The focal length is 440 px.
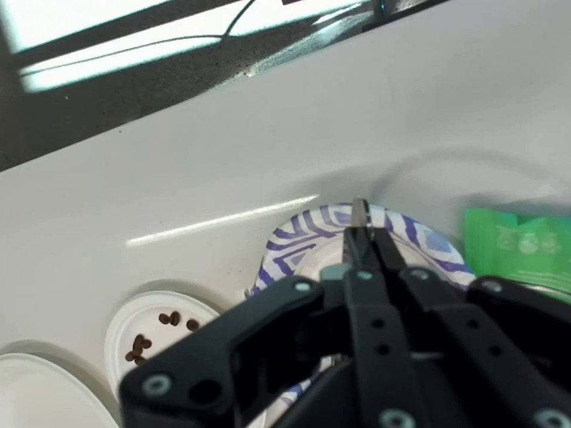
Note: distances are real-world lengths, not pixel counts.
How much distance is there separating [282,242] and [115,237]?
171 mm

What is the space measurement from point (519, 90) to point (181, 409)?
22.7 cm

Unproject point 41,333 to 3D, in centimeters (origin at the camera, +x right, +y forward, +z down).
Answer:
(-23.8, 42.7, 11.7)

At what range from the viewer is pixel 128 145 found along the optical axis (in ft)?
1.10

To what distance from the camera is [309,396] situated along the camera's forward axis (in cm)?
8.6

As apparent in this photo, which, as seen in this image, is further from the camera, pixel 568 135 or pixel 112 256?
pixel 112 256

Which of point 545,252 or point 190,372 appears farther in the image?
point 545,252

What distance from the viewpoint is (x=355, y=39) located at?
25.5 cm

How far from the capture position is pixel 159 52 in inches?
51.24

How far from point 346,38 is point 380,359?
239 mm

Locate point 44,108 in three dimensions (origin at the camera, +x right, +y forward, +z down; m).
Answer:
(-0.851, 1.542, -0.373)

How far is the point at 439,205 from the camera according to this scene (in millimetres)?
256

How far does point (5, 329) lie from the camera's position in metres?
0.45

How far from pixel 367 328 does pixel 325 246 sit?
0.18 m

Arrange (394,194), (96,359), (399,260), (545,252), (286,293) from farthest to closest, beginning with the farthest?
(96,359) > (394,194) > (545,252) > (399,260) > (286,293)

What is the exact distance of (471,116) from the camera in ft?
0.79

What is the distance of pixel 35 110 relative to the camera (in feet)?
5.12

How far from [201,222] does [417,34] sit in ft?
0.62

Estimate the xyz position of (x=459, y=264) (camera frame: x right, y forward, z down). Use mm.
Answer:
(88, 220, 26)

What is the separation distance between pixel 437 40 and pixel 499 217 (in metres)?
0.10

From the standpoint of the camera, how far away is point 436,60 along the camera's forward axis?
24.0cm

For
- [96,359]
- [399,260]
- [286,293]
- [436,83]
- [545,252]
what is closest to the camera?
[286,293]

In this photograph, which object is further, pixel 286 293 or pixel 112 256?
pixel 112 256
